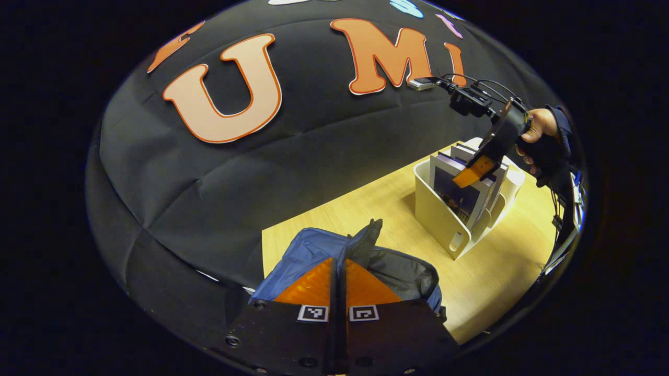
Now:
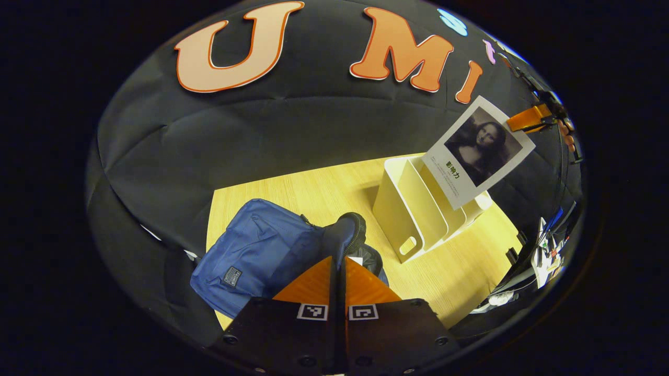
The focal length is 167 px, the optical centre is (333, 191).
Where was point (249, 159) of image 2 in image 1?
[288, 194]
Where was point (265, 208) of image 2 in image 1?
[314, 234]
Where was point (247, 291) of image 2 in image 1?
hidden
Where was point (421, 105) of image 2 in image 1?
[427, 102]
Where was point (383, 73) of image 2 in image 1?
[381, 83]
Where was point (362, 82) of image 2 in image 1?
[367, 98]
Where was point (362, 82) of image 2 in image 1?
[366, 98]
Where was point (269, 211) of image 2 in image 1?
[319, 236]
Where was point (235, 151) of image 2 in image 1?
[273, 190]
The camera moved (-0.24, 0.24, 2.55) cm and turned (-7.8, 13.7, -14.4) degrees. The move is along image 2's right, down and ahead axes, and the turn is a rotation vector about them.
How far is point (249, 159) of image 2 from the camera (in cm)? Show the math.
Same point in image 1: (288, 194)
Lens distortion: too large to triangulate
Estimated depth ≈ 47.8 cm
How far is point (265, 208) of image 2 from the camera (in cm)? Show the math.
Same point in image 1: (314, 234)
Lens distortion: too large to triangulate
Estimated depth ≈ 37.4 cm
